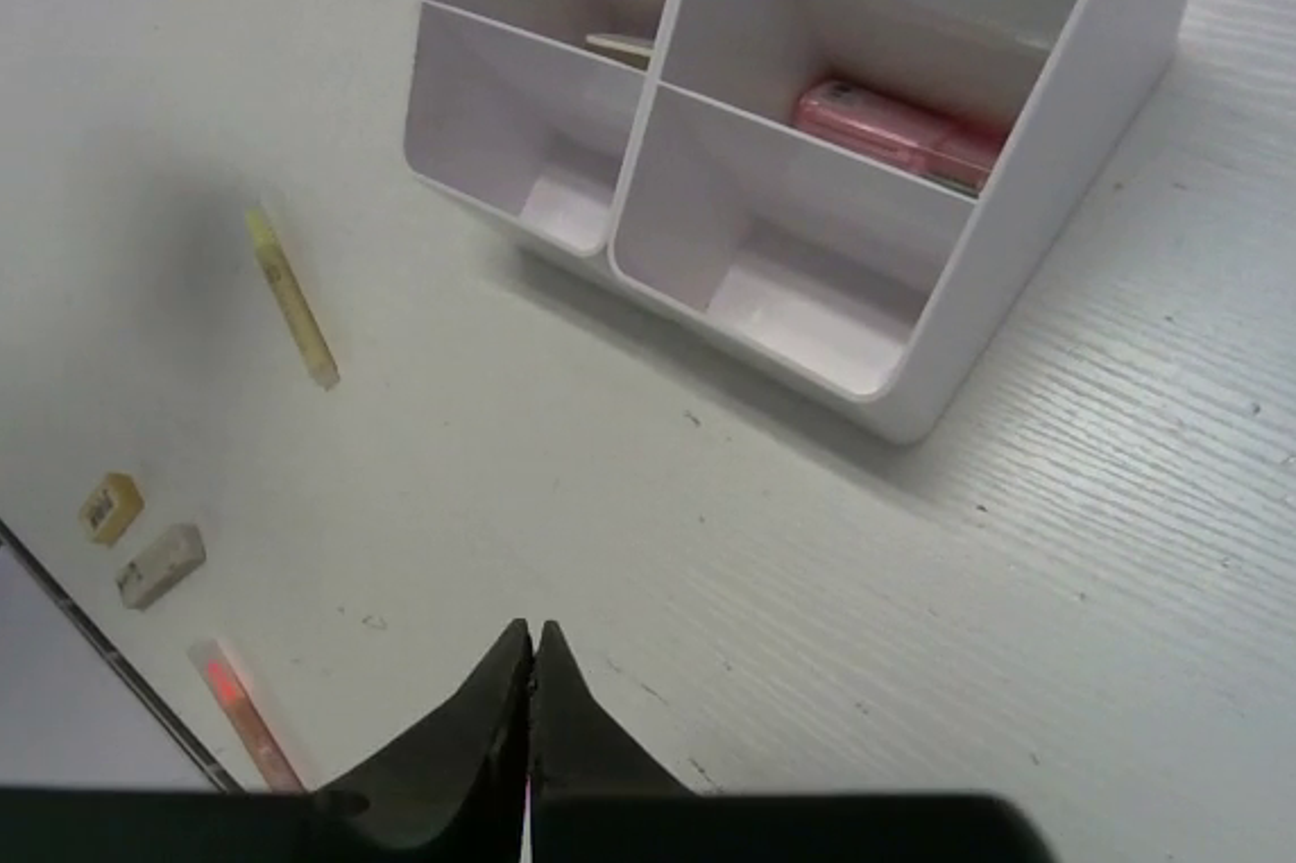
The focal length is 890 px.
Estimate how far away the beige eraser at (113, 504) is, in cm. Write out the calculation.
Physical size ≈ 3.9 cm
Endpoints: (88, 537), (133, 480)
Size in the image = √((133 − 88)² + (537 − 480)²) = 73 px
Distance = focal length × physical size / size in the image = 890 × 3.9 / 73 = 47.5 cm
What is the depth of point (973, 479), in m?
0.273
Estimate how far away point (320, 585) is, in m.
0.398
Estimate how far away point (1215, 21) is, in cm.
25.3
